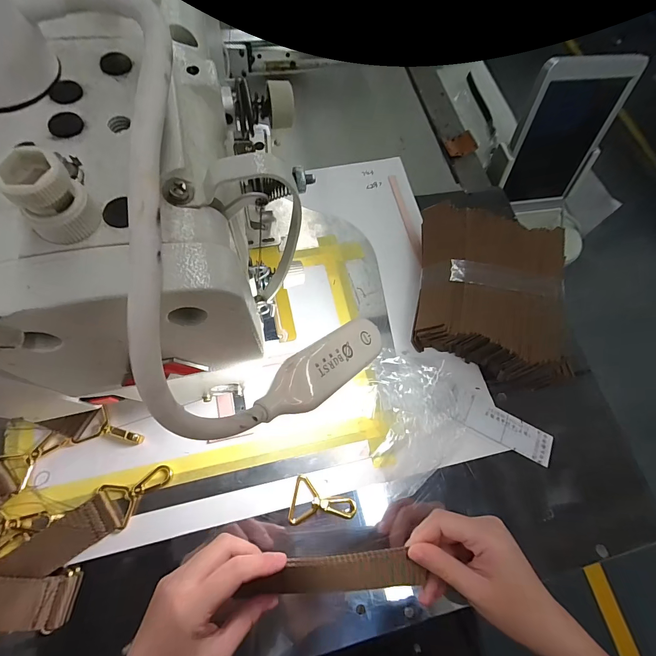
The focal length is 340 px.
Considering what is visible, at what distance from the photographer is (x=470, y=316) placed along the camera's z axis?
1.083ft

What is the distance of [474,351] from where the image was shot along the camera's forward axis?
35.5 cm

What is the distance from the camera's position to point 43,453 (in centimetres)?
30.6

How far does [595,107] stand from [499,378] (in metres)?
0.43

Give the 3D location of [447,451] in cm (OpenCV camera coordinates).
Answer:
(12.1, 12.5, 34.5)

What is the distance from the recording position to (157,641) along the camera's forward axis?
0.691 ft

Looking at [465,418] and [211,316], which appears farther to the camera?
[465,418]

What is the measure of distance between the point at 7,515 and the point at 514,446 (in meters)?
0.48

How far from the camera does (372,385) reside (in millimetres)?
363

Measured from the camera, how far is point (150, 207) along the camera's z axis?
0.10m

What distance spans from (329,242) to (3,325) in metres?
0.36

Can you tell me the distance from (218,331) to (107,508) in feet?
0.89

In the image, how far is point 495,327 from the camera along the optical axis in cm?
33.2

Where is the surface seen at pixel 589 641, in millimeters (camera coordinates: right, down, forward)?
(198, 238, 256)

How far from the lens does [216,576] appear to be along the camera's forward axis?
22.6cm

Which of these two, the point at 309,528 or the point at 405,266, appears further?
the point at 405,266

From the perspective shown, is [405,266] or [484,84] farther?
[484,84]

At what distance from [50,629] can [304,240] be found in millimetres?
433

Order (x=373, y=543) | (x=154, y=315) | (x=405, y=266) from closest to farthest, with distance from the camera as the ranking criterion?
(x=154, y=315) < (x=373, y=543) < (x=405, y=266)

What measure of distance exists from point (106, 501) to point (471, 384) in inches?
15.00

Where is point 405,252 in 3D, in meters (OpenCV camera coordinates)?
(0.097, -0.095, 0.435)

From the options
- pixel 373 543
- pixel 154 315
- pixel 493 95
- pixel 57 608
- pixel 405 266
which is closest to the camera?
pixel 154 315

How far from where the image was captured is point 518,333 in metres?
0.33
